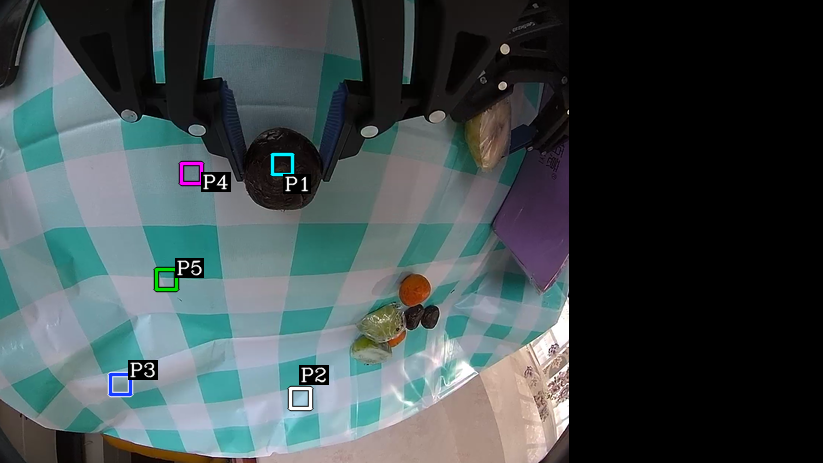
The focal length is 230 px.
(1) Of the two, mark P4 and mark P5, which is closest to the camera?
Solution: mark P4
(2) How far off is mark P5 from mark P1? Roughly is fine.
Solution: 15 centimetres
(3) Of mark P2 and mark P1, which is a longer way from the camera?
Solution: mark P2
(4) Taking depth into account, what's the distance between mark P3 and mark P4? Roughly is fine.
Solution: 25 centimetres
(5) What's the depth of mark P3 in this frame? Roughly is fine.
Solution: 17 centimetres
